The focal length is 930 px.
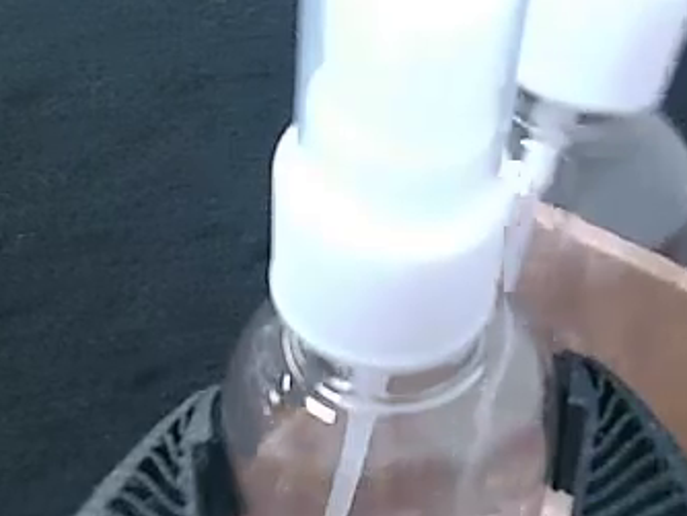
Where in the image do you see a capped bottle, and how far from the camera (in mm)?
(395, 480), 102 mm

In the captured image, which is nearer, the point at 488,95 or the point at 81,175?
the point at 488,95

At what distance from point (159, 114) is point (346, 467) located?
0.194 meters

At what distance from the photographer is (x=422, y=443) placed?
10.0cm

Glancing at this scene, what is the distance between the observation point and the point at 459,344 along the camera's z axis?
0.093 m

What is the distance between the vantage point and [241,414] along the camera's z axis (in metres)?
0.110

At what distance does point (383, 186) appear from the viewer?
0.258ft

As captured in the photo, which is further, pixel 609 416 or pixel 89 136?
pixel 89 136

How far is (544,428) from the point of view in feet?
0.358

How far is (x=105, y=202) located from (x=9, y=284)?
3.2cm

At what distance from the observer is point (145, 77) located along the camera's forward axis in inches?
11.32

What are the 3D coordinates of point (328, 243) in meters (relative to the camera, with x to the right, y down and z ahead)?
(-0.001, -0.001, 0.083)

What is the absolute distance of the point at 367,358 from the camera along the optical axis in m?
0.091

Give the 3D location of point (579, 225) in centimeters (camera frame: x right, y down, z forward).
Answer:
(3.0, -0.4, 11.8)

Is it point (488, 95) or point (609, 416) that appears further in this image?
point (609, 416)

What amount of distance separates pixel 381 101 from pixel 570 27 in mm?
36

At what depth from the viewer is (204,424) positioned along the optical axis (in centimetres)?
11.4

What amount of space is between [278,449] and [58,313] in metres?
0.144
